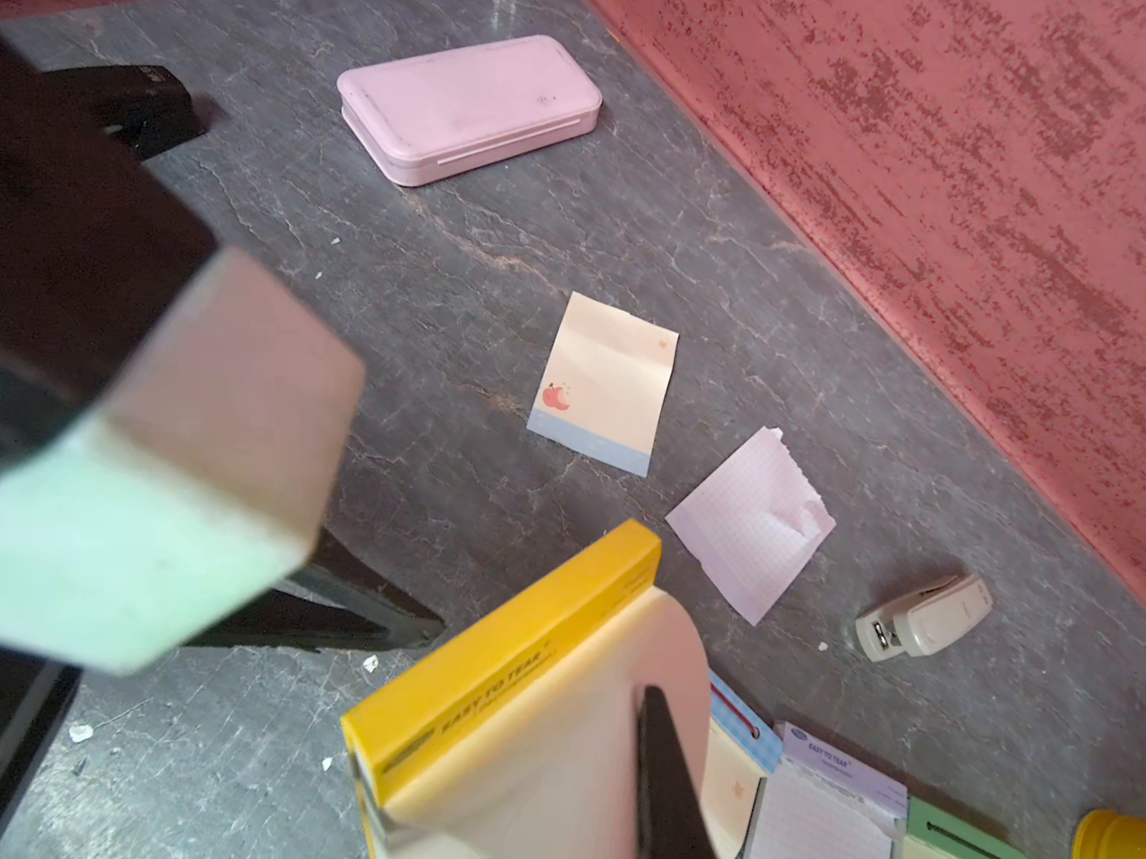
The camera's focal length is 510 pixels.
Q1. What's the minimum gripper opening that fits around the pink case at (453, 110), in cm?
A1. 9.8 cm

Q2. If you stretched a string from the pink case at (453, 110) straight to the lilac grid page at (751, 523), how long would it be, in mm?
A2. 367 mm

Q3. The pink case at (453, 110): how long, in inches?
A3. 8.0 in

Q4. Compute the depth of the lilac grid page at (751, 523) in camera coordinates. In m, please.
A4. 0.366 m

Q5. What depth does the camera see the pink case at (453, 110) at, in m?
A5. 0.390 m

